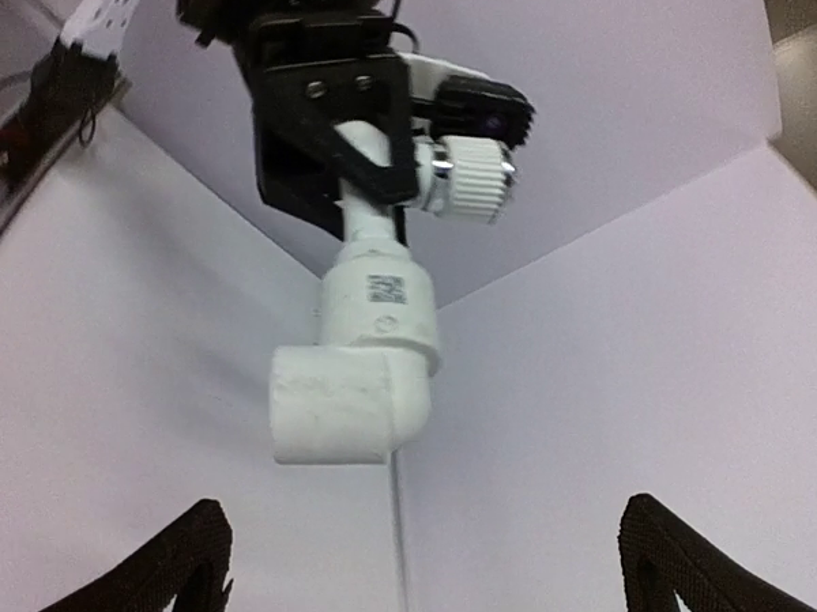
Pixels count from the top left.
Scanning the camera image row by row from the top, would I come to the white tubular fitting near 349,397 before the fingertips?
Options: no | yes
yes
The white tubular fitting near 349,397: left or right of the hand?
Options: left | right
left
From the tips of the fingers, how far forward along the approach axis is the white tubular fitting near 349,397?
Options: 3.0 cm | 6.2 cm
3.0 cm
